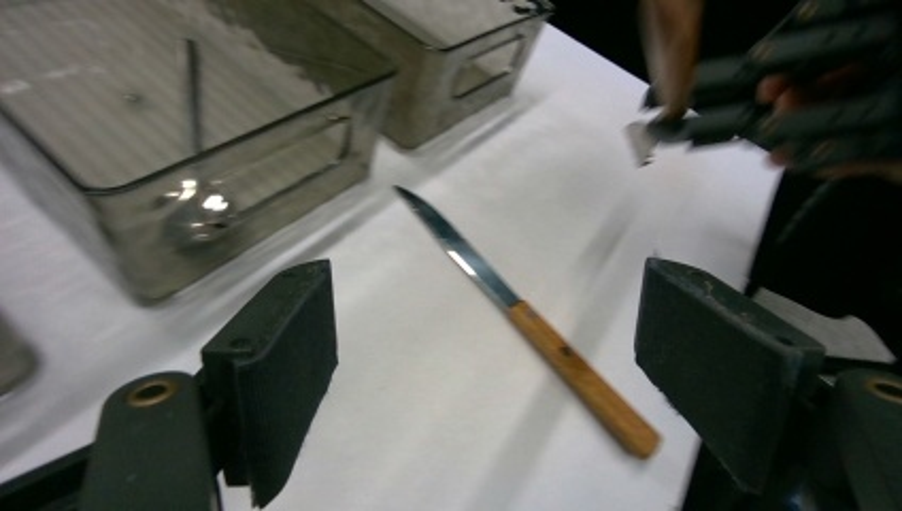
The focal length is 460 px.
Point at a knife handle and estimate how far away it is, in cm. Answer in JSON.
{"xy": [637, 437], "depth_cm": 22.2}
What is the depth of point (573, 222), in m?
0.33
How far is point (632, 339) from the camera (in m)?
0.27
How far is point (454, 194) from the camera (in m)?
0.31
